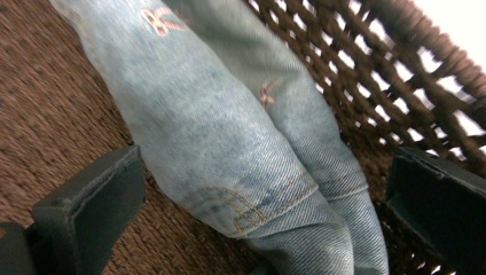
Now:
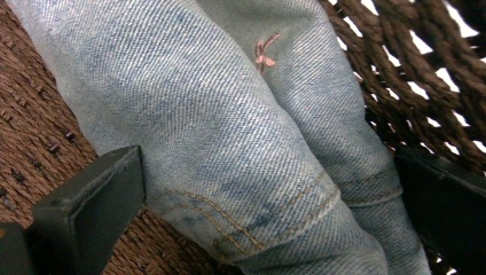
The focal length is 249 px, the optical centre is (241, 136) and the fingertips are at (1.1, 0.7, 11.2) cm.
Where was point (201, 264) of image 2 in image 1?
[216, 257]
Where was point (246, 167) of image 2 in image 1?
[255, 167]
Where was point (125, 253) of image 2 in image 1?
[156, 247]
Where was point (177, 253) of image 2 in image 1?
[197, 248]
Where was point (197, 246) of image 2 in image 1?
[215, 240]
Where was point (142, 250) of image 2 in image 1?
[170, 244]
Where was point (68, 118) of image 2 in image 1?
[119, 140]
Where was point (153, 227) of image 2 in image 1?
[179, 226]
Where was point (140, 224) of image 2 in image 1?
[169, 223]
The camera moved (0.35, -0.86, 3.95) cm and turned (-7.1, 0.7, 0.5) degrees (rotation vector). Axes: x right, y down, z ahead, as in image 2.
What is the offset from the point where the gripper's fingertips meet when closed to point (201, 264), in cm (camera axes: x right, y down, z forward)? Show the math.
Match in image 1: (216, 257)
Lens distortion: small
With the camera's turn undone = (216, 257) rotated by (7.1, -0.7, -0.5) degrees = (215, 221)
Parallax in y = 221 - 264 = -43 px
Pixels from centre = 221 - 136 = 85 px
Depth = (focal length * move down - pixels from centre * move ahead) / parallax = (249 * (-0.86) - 85 * 3.95) / (-43) = (-214.14 - 335.75) / (-43) = -549.89 / (-43) = 12.8 cm
Right of the camera = (x - centre x) * depth / focal length = (201 - 241) * 12.8 / 249 = -2.1 cm
Down from the camera = (y - centre y) * depth / focal length = (264 - 136) * 12.8 / 249 = 6.6 cm
From the fingertips = (right, down, depth) - fingertips = (-2.1, 6.6, 12.8) - (1.1, 0.7, 11.2) = (-3.2, 5.9, 1.6) cm
Between the fingers? no
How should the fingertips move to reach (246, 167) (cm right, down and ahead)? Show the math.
Match in image 1: (255, 167)
Lens distortion: small
With the camera's turn undone = (255, 167) rotated by (7.1, -0.7, -0.5) degrees = (252, 136)
Parallax in y = 136 - 167 = -31 px
Pixels from centre = 136 - 136 = 0 px
Depth = (focal length * move down - pixels from centre * move ahead) / parallax = (249 * (-0.86) - 0 * 3.95) / (-31) = (-214.14 - 0) / (-31) = -214.14 / (-31) = 6.9 cm
Right of the camera = (x - centre x) * depth / focal length = (246 - 241) * 6.9 / 249 = 0.1 cm
Down from the camera = (y - centre y) * depth / focal length = (167 - 136) * 6.9 / 249 = 0.9 cm
From the fingertips = (right, down, depth) - fingertips = (0.1, 0.9, 6.9) - (1.1, 0.7, 11.2) = (-1.0, 0.2, -4.3) cm
Between the fingers? maybe
